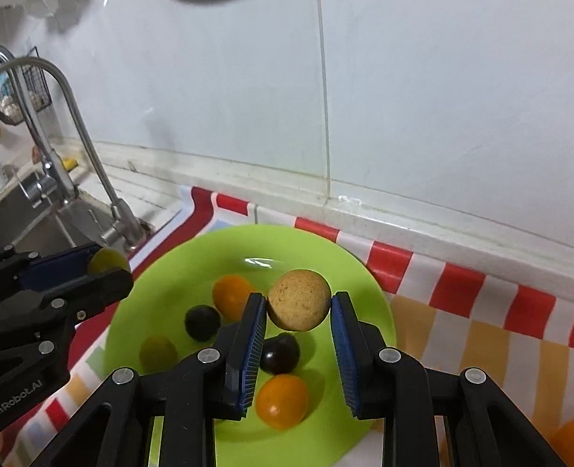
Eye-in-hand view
Tell me how far into the scene the white tiled wall at <436, 87> sits, measured from the camera. Measure in centimeters. Leave out the unit.
15
Is the point at <154, 224> or is the striped cloth at <506, 346> the farther one from the camera?
point at <154, 224>
Looking at this photo, would you say the point at <312, 39> is nearer to the camera than the point at <355, 225>? Answer yes or no.
yes
Which of these two is further from the camera: the point at <312, 369>, the point at <311, 190>?
point at <311, 190>
